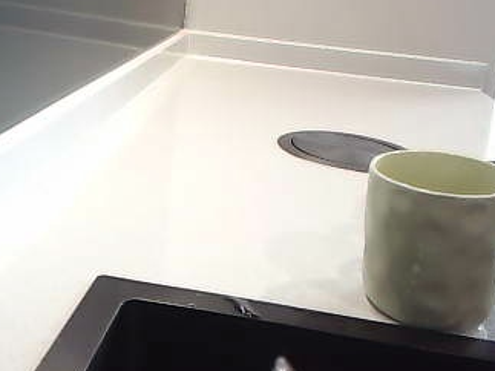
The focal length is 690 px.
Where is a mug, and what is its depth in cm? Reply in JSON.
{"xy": [439, 207], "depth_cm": 41.9}
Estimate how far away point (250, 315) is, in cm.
42.7
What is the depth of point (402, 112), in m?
1.062
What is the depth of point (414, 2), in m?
1.309
